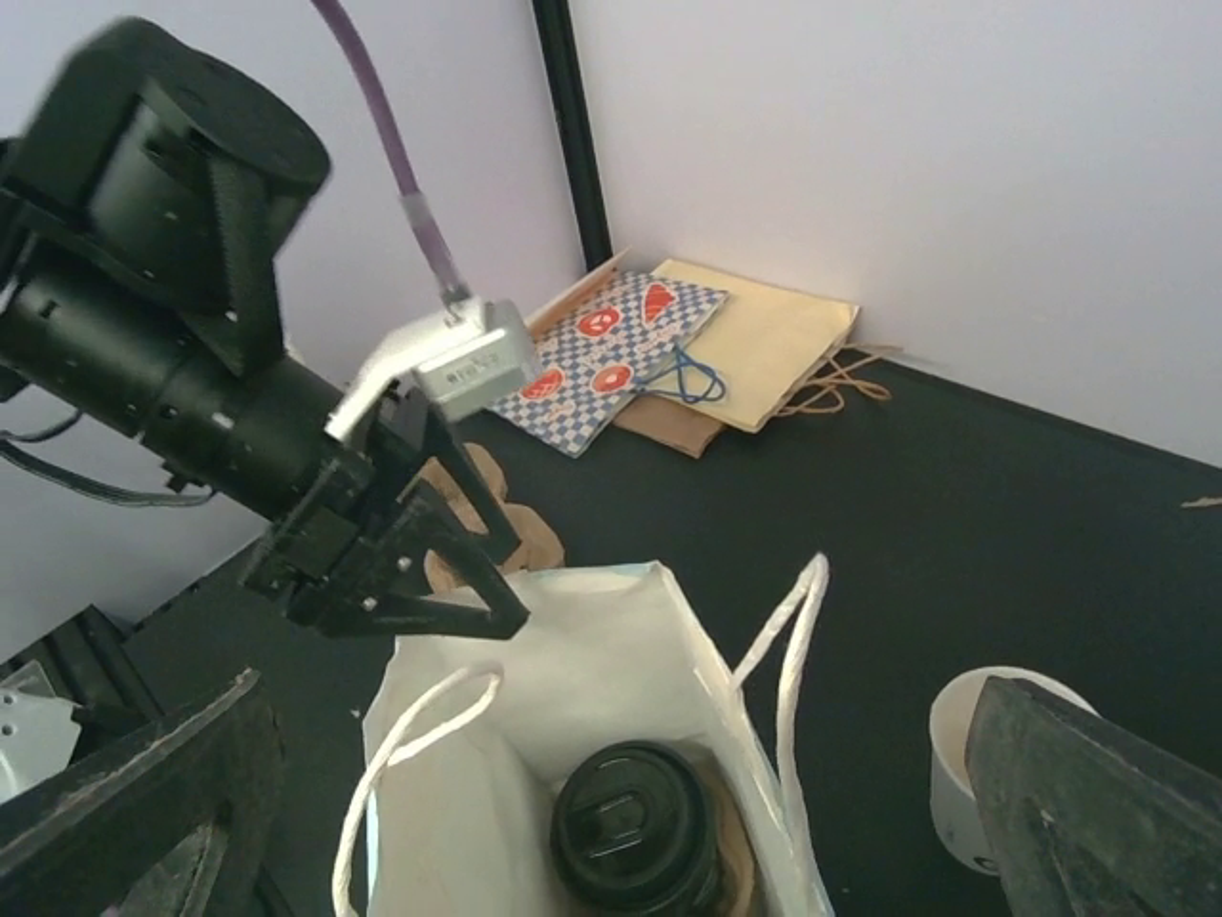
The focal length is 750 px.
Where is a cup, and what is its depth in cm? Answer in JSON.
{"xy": [951, 801], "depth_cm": 40.2}
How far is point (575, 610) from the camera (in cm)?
34.5
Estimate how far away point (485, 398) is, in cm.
27.4
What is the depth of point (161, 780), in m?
0.072
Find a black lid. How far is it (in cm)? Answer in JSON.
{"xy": [634, 831], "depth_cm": 38.3}
